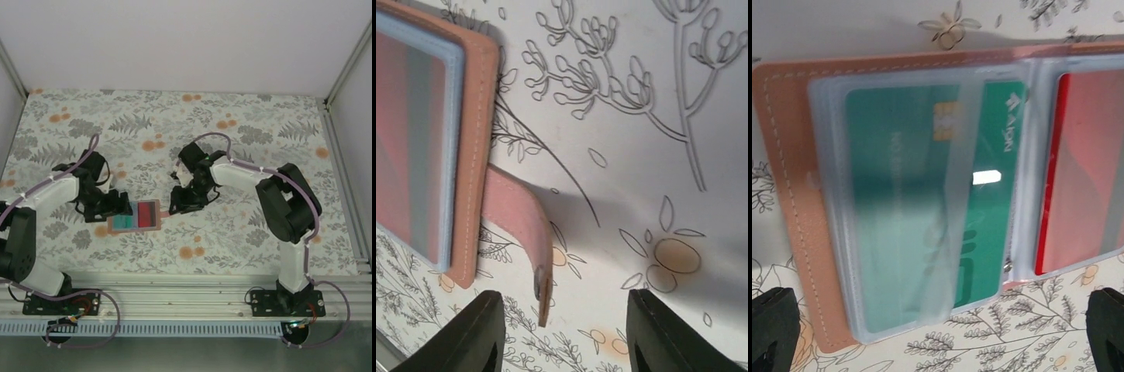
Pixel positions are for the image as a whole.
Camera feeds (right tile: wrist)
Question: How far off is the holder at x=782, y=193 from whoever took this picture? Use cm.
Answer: 9.5

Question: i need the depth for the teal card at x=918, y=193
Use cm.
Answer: 10.2

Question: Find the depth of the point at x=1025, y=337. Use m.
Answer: 0.183

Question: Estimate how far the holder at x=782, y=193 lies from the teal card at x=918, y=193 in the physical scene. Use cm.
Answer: 3.9

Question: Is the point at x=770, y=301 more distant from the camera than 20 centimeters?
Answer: No.

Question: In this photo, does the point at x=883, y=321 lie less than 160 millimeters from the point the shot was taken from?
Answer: Yes.

